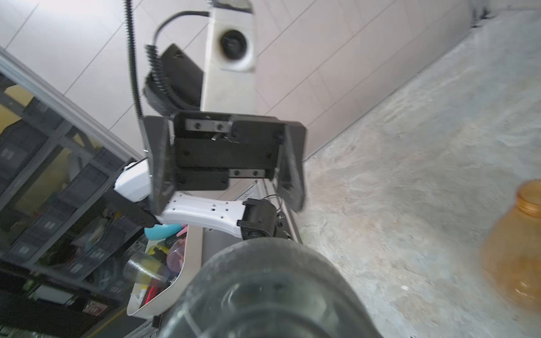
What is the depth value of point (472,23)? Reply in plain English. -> The distance between the camera and point (472,23) comes out to 657 mm.
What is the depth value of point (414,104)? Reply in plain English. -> The distance between the camera and point (414,104) comes out to 563 mm.
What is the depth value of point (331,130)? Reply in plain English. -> The distance between the camera and point (331,130) comes out to 760 mm.
